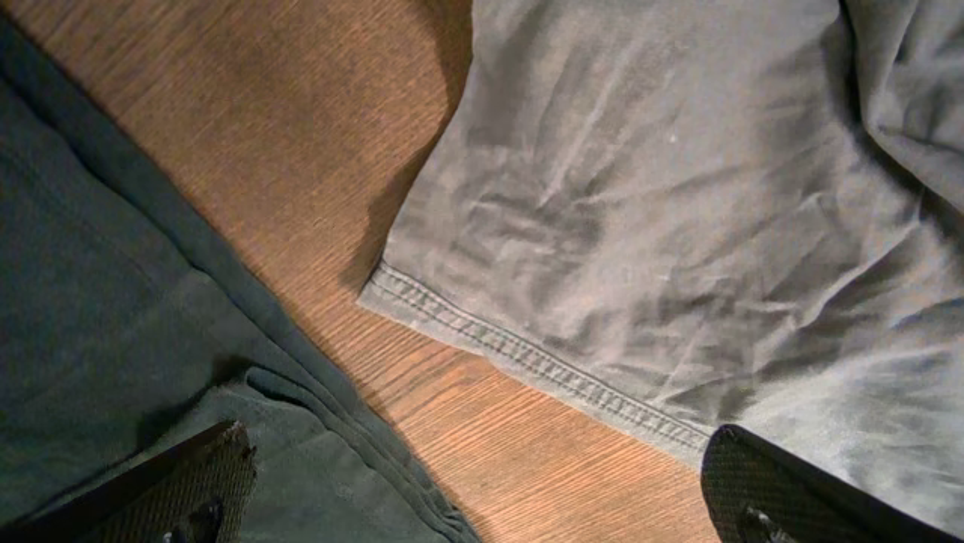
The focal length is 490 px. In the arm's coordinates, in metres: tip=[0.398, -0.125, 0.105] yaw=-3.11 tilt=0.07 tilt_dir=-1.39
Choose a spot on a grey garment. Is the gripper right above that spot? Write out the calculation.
Grey garment: at (680, 196)
Spot straight below the gripper: (482, 269)
Error right in the picture ≈ 0.064 m
Error up in the picture ≈ 0.033 m
Picture right, in the arm's axes = (cos(yaw), sin(yaw)) = (cos(-3.11), sin(-3.11)) = (-1.000, -0.032)
Picture up, in the arm's axes = (-sin(yaw), cos(yaw)) = (0.032, -1.000)
Move = error right · picture right + error up · picture up = 0.064 · (-1.000, -0.032) + 0.033 · (0.032, -1.000) = (-0.063, -0.035) m
Target = tip + move = (0.398, -0.125) + (-0.063, -0.035) = (0.335, -0.160) m
Distance to move = √((-0.063)² + (-0.035)²) = 0.072 m
Lined up (within 0.02 m)? 0.072 ≥ 0.02, so no
